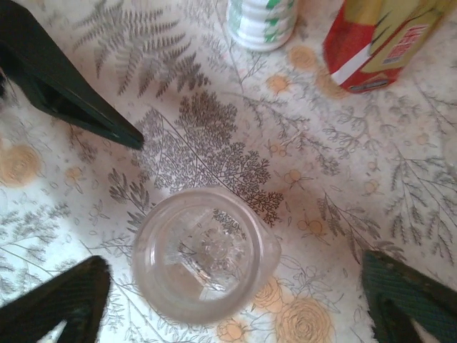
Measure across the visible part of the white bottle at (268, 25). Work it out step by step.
True span ~ 6.2 cm
Endpoints: (227, 25), (293, 25)
Span in the image = 293 - 227 = 66 px
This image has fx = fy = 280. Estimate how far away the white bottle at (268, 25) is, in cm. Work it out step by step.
Distance = focal length * true span / span in the image = 280 * 6.2 / 66 = 26.3 cm
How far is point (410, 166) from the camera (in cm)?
24.7
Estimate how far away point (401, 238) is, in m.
0.231
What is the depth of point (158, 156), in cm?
25.0
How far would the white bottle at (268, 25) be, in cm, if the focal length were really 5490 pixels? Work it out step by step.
Distance = focal length * true span / span in the image = 5490 * 6.2 / 66 = 515.7 cm
